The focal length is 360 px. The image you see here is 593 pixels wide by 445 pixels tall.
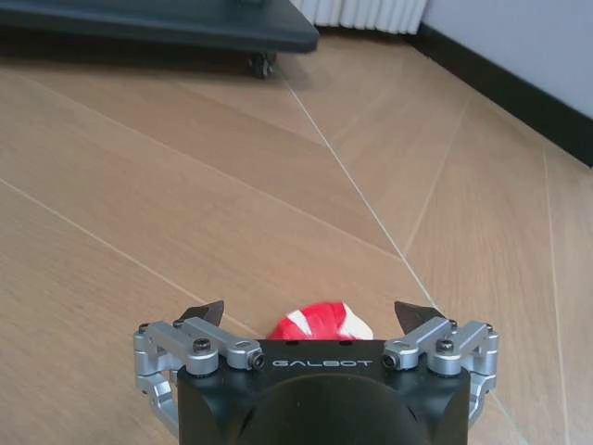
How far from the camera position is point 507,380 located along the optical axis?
11.04 inches

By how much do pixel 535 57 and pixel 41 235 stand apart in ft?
2.767

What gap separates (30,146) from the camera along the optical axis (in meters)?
0.369

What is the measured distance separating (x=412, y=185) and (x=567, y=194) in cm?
27.8

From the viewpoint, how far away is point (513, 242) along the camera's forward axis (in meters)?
0.423

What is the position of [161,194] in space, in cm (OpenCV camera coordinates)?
(-12.8, -3.1, 35.8)

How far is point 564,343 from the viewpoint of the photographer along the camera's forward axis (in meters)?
0.324

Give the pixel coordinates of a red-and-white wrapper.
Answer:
(320, 321)

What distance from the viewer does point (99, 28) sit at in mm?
453

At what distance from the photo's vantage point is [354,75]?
72.0 cm

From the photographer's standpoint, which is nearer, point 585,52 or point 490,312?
point 490,312

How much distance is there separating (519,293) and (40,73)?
636mm

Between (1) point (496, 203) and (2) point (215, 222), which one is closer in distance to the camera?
(2) point (215, 222)

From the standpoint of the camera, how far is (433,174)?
0.496 m

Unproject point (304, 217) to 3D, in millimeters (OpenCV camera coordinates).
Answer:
(14, -8, 376)

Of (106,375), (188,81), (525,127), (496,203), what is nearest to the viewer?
(106,375)

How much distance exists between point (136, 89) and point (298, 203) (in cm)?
30.0

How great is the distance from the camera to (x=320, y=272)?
1.068 feet
